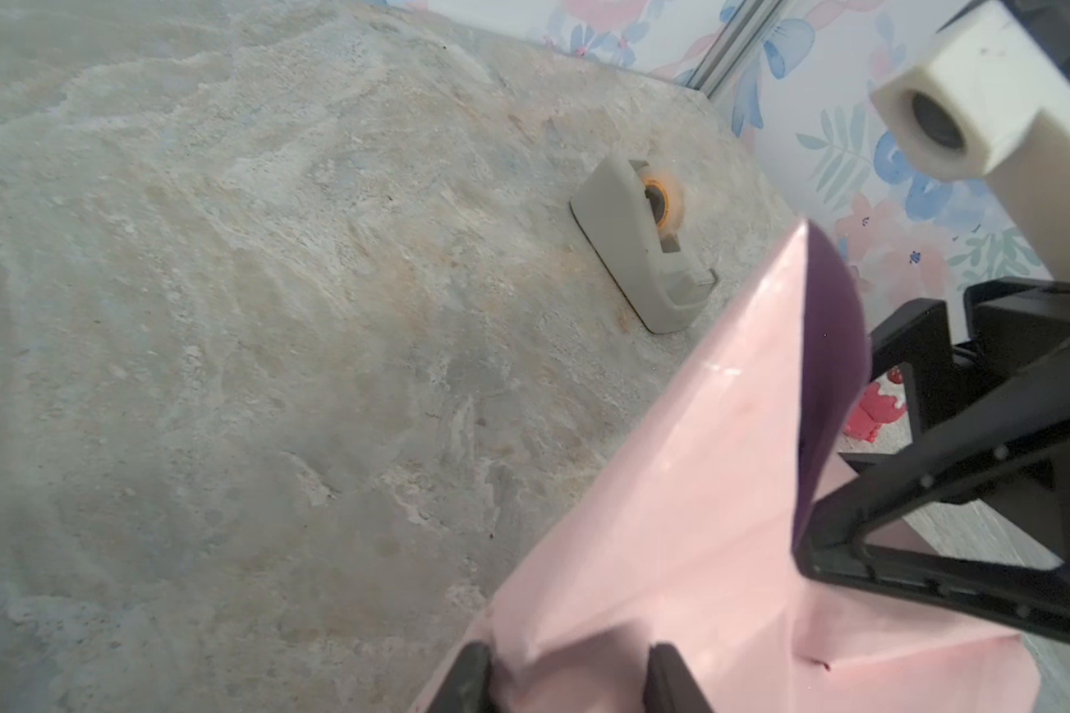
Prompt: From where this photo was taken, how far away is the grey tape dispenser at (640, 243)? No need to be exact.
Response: 37 centimeters

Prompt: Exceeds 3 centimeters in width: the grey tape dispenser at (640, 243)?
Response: yes

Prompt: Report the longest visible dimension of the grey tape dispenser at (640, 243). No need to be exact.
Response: 12 centimeters

